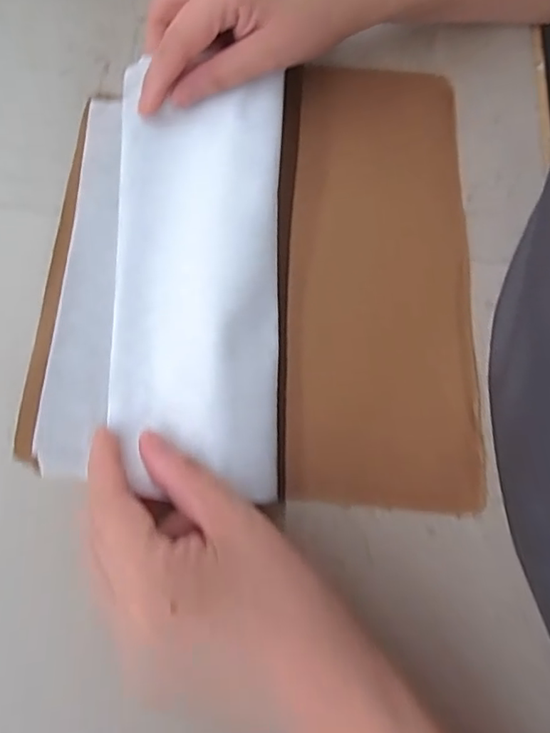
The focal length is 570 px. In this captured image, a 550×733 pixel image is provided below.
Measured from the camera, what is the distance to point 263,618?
0.735ft

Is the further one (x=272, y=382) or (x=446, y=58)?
(x=446, y=58)

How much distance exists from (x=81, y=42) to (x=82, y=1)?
31mm

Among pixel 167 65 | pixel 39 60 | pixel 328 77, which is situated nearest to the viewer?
pixel 167 65

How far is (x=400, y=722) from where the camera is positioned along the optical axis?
0.230m

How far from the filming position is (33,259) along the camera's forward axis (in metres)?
0.286

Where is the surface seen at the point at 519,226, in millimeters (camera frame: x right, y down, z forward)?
(131, -81, 324)

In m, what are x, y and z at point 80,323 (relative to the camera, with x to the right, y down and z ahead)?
(-0.100, -0.024, 0.283)

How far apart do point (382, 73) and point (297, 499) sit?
244 millimetres

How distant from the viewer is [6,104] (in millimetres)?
279

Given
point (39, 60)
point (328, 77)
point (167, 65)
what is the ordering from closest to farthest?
point (167, 65)
point (39, 60)
point (328, 77)

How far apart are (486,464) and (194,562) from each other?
0.158 meters

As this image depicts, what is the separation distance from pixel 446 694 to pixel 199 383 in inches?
6.34

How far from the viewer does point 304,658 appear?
22.3 cm

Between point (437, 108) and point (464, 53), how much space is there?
1.59 inches

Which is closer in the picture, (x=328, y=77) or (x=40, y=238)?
(x=40, y=238)

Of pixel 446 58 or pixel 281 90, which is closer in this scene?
pixel 281 90

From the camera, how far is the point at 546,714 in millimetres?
301

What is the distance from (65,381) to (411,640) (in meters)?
0.189

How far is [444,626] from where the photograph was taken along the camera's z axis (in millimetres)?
298

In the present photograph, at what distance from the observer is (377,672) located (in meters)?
0.235

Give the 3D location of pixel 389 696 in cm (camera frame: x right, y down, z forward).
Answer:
(3.4, 10.3, 23.3)

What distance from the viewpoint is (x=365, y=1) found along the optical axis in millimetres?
263
